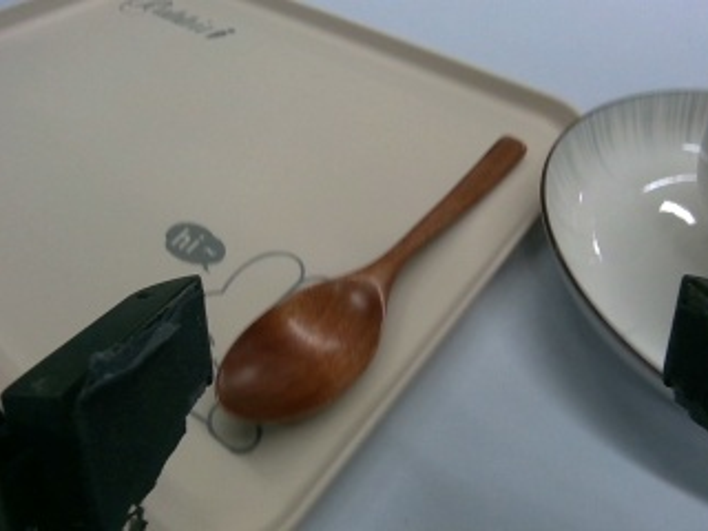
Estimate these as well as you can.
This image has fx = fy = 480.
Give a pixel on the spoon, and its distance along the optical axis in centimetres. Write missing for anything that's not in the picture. (313, 337), 16 centimetres
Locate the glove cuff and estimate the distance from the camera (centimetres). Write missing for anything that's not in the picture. missing
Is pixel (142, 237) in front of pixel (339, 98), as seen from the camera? yes
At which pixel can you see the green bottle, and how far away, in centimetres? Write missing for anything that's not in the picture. missing
